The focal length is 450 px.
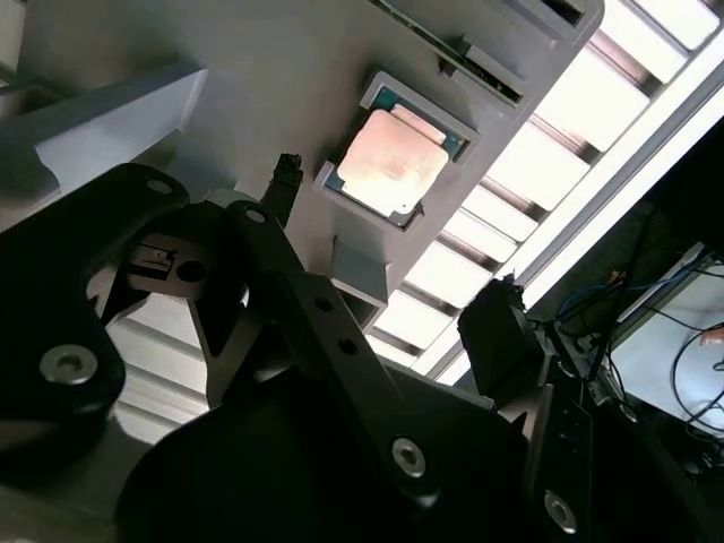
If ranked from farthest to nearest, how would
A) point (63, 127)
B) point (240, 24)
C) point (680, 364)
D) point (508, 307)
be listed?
point (680, 364)
point (240, 24)
point (508, 307)
point (63, 127)

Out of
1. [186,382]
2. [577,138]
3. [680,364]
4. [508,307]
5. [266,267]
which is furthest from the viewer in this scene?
[680,364]

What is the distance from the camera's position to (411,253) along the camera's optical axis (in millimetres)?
257

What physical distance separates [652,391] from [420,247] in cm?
140.4

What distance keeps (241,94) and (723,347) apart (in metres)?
1.490

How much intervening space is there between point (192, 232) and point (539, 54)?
179 mm

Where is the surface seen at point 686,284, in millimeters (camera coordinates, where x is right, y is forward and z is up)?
(814, 1108, -38)

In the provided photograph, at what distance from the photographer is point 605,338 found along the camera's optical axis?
101.6 cm

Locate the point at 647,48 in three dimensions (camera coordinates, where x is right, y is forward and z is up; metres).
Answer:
(0.134, 0.207, 0.103)

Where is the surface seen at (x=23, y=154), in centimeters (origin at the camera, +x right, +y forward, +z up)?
(-7.5, 9.8, 2.5)

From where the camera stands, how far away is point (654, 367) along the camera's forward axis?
1.262m

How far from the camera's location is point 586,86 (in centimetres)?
21.5

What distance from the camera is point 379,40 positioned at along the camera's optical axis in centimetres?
19.9

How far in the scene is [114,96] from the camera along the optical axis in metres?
0.141

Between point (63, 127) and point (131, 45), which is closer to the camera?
point (63, 127)

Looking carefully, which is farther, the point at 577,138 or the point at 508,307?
the point at 577,138

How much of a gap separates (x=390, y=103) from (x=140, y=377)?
258 millimetres

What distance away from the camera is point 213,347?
0.107 m

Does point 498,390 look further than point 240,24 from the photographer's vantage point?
No

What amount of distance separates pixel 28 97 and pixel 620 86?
0.275 m

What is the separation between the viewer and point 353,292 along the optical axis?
224 millimetres

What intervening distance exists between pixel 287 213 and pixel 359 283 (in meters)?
0.108

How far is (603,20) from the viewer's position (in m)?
0.200
